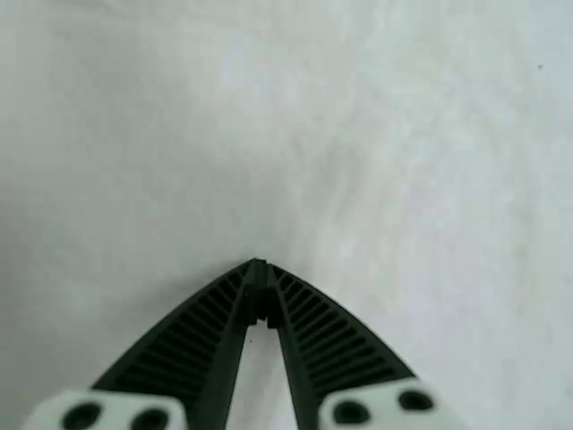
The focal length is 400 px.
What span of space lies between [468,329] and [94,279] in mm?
116

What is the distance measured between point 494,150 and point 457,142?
10 millimetres

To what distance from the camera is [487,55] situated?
116 millimetres

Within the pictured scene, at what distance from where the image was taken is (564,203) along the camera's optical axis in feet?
0.382

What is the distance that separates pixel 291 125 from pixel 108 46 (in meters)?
0.061

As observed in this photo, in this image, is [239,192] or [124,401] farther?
[239,192]

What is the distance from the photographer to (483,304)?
12.0 cm

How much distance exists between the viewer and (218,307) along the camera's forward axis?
10.2 centimetres

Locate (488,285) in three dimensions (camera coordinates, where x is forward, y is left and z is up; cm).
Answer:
(12.0, -6.0, -2.0)

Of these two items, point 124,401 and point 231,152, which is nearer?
point 124,401

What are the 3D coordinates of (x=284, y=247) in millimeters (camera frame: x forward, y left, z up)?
(124, 1, -10)

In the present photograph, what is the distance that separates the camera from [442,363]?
0.401ft

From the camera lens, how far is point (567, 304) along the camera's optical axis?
4.65 inches

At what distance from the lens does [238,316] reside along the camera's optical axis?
10.2 centimetres

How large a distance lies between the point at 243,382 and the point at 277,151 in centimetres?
7.3

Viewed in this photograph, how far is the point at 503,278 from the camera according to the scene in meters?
0.119

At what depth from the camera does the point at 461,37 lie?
0.380 feet

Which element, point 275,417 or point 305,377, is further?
point 275,417

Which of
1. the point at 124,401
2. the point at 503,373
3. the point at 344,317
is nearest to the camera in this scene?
the point at 124,401

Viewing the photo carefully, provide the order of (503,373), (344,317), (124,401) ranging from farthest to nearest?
(503,373) → (344,317) → (124,401)

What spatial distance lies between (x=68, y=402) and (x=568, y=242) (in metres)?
0.131

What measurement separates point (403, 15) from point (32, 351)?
0.510 feet

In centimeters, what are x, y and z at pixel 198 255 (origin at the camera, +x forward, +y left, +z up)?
(12.6, 2.7, -1.2)
